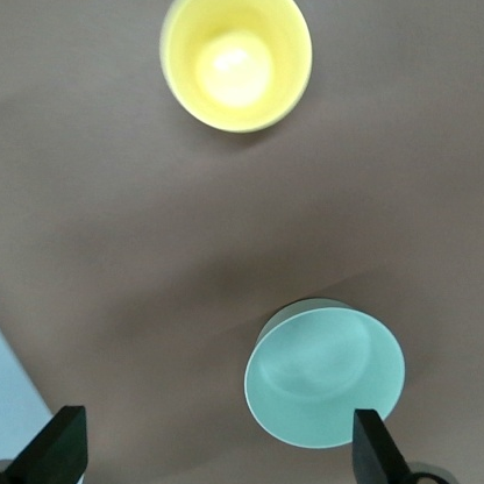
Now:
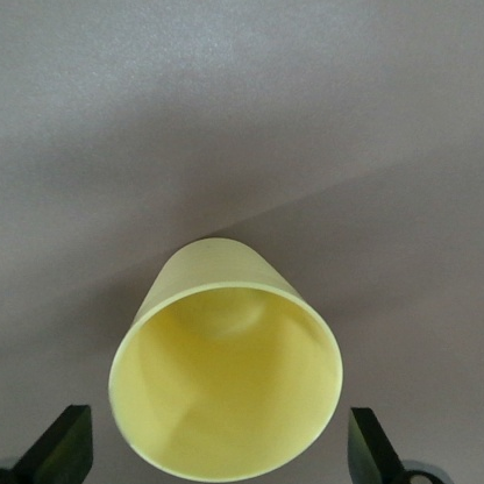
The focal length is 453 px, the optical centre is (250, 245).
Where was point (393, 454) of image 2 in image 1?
on the gripper
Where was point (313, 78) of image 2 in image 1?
out of view
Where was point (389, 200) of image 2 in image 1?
out of view
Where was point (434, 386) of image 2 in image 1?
[410, 162]
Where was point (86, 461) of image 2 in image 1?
on the gripper
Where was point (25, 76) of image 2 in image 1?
out of view
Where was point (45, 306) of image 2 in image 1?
[115, 76]
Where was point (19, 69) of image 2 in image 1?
out of view
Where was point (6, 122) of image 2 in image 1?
out of view
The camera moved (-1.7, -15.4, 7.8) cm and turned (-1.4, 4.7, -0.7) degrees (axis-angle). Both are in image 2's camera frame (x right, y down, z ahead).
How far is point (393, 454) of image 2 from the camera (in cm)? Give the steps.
Same point in image 1: it moves with the camera, so can't triangulate
Estimated depth ≈ 11.9 cm
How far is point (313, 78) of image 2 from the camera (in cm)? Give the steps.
Same point in image 1: out of view, so can't triangulate
Estimated depth ≈ 20.0 cm
